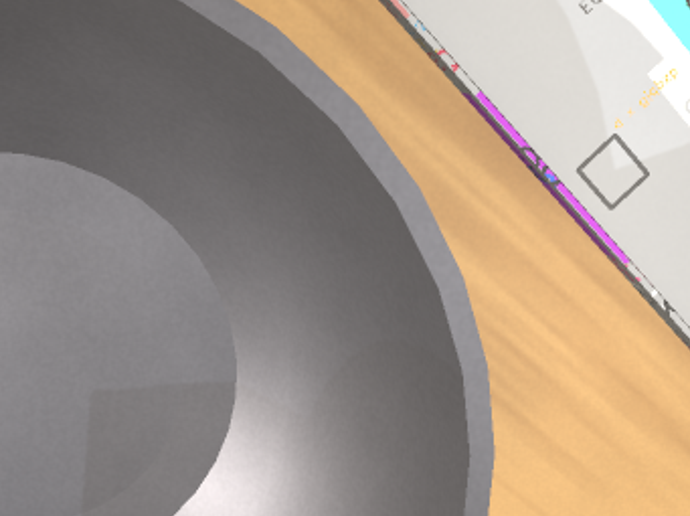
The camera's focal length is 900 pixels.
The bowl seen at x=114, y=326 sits 14 cm from the camera.
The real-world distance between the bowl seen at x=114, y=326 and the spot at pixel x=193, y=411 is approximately 2 cm.
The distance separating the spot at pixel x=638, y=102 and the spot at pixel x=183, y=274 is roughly 7 cm.
